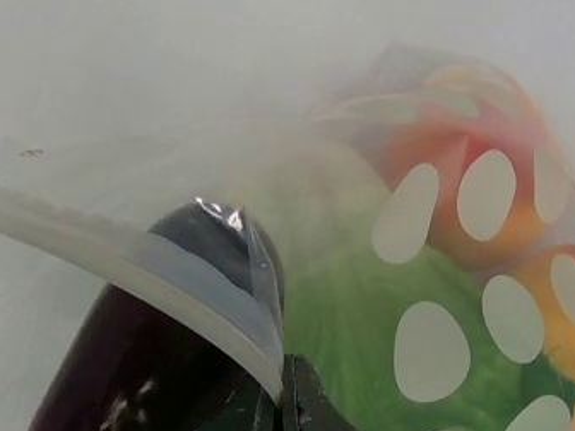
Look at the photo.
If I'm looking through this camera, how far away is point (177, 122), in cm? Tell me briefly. Approximately 32.9 cm.
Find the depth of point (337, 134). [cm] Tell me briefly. About 33.6 cm from the camera.
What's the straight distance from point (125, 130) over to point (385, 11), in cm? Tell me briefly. Looks like 14.3 cm.
